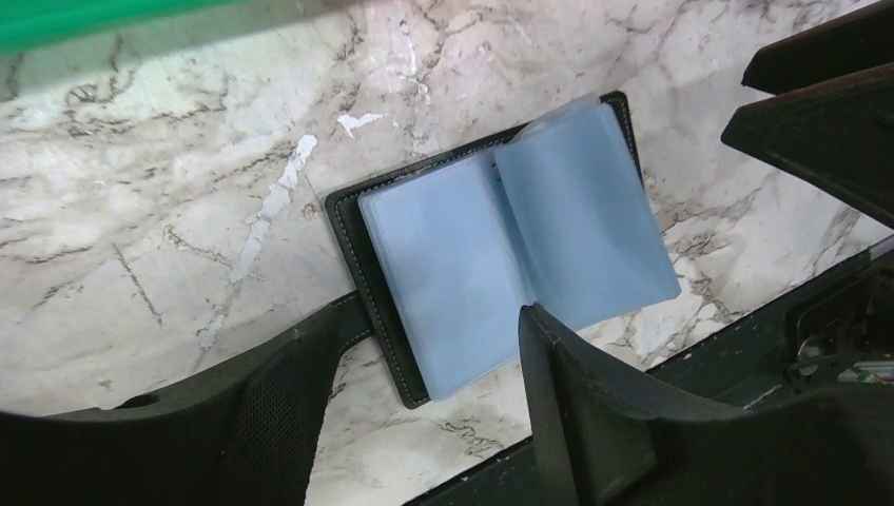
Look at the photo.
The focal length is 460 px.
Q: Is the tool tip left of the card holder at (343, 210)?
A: no
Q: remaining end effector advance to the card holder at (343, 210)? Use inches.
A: about 2.0 in
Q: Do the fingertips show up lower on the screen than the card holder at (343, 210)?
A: yes
